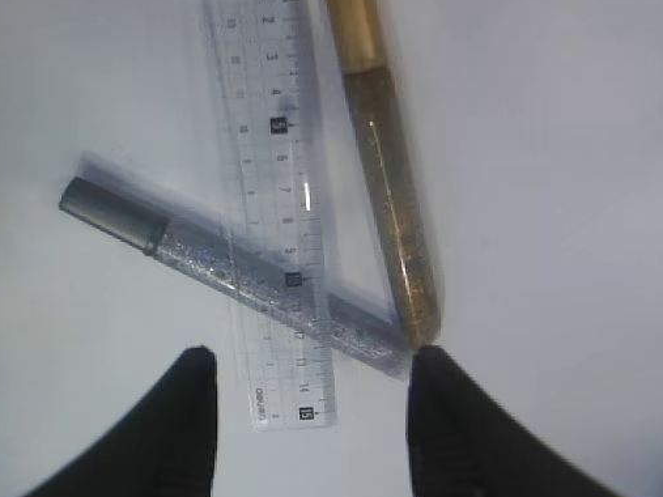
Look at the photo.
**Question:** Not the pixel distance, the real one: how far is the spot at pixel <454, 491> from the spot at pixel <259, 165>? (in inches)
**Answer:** 5.0

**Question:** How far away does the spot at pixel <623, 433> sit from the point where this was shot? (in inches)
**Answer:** 9.5

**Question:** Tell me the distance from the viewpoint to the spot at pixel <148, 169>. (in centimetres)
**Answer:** 20.2

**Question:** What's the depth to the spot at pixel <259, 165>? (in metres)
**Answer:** 0.197

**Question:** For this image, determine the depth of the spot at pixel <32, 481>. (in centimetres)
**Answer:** 27.1

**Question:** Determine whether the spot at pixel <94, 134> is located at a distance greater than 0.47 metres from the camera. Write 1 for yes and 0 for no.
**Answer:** 0

